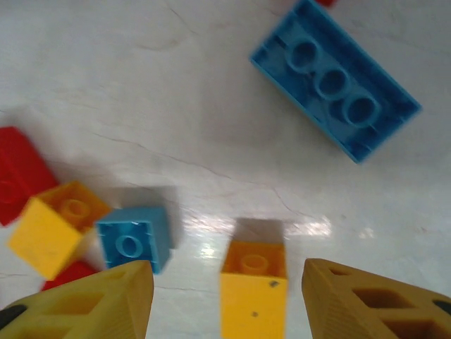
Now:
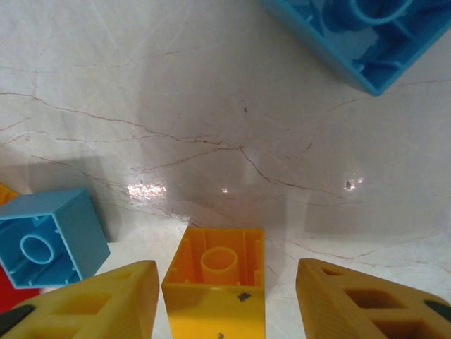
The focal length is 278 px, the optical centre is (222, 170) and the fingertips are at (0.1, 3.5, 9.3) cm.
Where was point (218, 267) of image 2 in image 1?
[254, 266]
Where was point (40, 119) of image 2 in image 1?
[140, 159]
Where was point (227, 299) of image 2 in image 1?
[262, 285]
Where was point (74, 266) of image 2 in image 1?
[155, 260]
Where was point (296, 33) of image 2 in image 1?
[309, 120]
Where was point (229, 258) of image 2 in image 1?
[261, 261]
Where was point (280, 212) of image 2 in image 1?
[297, 234]
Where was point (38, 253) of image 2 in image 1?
[129, 249]
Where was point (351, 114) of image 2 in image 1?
[347, 173]
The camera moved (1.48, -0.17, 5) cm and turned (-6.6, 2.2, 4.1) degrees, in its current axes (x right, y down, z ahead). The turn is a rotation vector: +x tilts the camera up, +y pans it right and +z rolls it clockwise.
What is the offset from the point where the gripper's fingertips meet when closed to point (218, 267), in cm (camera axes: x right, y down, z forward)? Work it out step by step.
In image 1: (254, 266)
Lens distortion: small
With the camera's turn undone = (254, 266) rotated by (6.6, -2.2, -4.1) degrees = (248, 229)
Disparity in y = 229 - 267 = -38 px
Pixels from centre = 229 - 170 = 59 px
Depth = (focal length × move down - pixels from centre × move ahead) / disparity = (278 × (-0.17) - 59 × 5) / (-38) = (-47.26 - 295) / (-38) = -342.26 / (-38) = 9.0 cm
Right of the camera = (x - centre x) × depth / focal length = (218 - 222) × 9.0 / 278 = -0.1 cm
Down from the camera = (y - centre y) × depth / focal length = (267 - 170) × 9.0 / 278 = 3.1 cm
From the fingertips = (right, down, depth) - fingertips = (-0.1, 3.1, 9.0) - (0.1, 3.5, 9.3) = (-0.2, -0.4, -0.3) cm
Would the fingertips close on that exact spot? yes
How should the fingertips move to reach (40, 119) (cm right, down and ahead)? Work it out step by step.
In image 1: (140, 159)
Lens distortion: small
With the camera's turn undone = (140, 159) rotated by (6.6, -2.2, -4.1) degrees = (126, 133)
Disparity in x = 126 - 40 = 86 px
Pixels from centre = 126 - 222 = -96 px
Depth = (focal length × move right - pixels from centre × move ahead) / disparity = (278 × 1.48 - (-96) × 5) / 86 = (411.44 - (-480)) / 86 = 891.44 / 86 = 10.4 cm
Right of the camera = (x - centre x) × depth / focal length = (40 - 222) × 10.4 / 278 = -6.8 cm
Down from the camera = (y - centre y) × depth / focal length = (119 - 170) × 10.4 / 278 = -1.9 cm
From the fingertips = (right, down, depth) - fingertips = (-6.8, -1.9, 10.4) - (0.1, 3.5, 9.3) = (-6.9, -5.4, 1.1) cm
Would the fingertips close on that exact spot? no
